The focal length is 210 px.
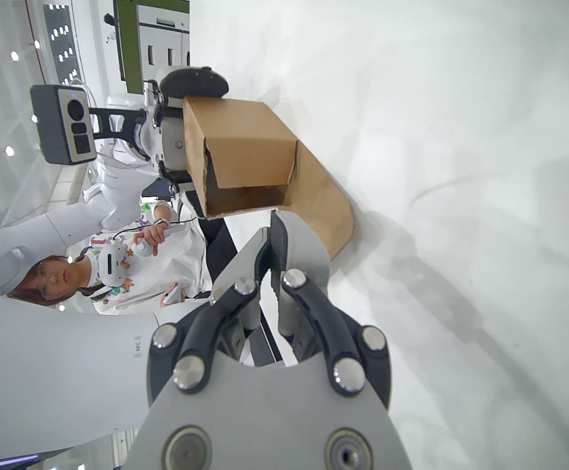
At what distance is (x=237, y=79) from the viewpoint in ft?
0.916

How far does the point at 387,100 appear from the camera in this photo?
105 millimetres

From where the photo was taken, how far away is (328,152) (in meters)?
0.150

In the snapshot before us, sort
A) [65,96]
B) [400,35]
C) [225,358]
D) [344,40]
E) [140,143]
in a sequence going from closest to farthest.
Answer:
[225,358]
[400,35]
[344,40]
[65,96]
[140,143]

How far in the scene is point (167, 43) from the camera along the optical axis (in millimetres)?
1222

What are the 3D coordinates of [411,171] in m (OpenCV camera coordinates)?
(0.064, -0.024, 0.100)

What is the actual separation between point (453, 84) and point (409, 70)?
0.076 feet

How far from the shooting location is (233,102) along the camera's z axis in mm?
205

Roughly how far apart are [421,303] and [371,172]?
0.076 m

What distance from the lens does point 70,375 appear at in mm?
285

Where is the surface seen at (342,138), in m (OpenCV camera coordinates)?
(0.041, -0.053, 0.136)

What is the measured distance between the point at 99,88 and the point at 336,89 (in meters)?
6.783

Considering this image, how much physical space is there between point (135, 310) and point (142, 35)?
1.475 metres

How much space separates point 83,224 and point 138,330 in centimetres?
29.1

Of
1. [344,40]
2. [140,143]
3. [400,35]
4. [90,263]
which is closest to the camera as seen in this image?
[400,35]

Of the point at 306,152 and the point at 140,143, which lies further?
the point at 140,143

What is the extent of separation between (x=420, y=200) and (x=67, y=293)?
1.068 m

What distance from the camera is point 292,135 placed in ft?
0.602

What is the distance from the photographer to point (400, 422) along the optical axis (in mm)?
125

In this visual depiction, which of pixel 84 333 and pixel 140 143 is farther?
pixel 84 333

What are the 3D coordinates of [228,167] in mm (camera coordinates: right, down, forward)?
(-40, -42, 167)

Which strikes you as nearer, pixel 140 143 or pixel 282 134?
pixel 282 134

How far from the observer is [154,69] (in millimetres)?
1284
